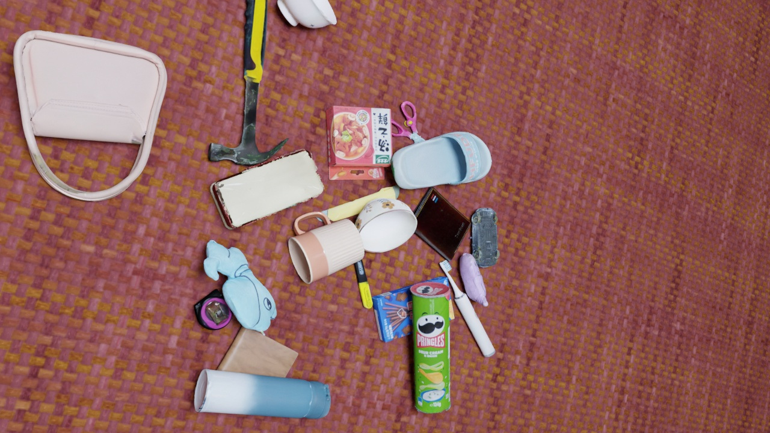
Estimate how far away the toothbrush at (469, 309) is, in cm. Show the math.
Edges: (442, 261), (490, 356)
Real size parallel to the image plane ≈ 21.3 cm
Apparent size = sqrt((490 - 442)^2 + (356 - 261)^2) = 106 px
Focal length ≈ 550 px
Distance = focal length * real size / apparent size = 550 * 21.3 / 106 = 110.5 cm
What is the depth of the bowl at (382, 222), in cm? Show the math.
Edges: (354, 223), (417, 223)
Real size parallel to the image plane ≈ 11.2 cm
Apparent size = 417 - 354 = 63 px
Distance = focal length * real size / apparent size = 550 * 11.2 / 63 = 97.8 cm
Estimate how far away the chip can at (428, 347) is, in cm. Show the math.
Edges: (428, 281), (433, 413)
Real size parallel to the image plane ≈ 24.4 cm
Apparent size = sqrt((433 - 428)^2 + (413 - 281)^2) = 132 px
Distance = focal length * real size / apparent size = 550 * 24.4 / 132 = 101.7 cm
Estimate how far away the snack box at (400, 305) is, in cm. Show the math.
Edges: (376, 320), (450, 298)
Real size parallel to the image plane ≈ 14.8 cm
Apparent size = sqrt((450 - 376)^2 + (320 - 298)^2) = 77 px
Distance = focal length * real size / apparent size = 550 * 14.8 / 77 = 105.7 cm
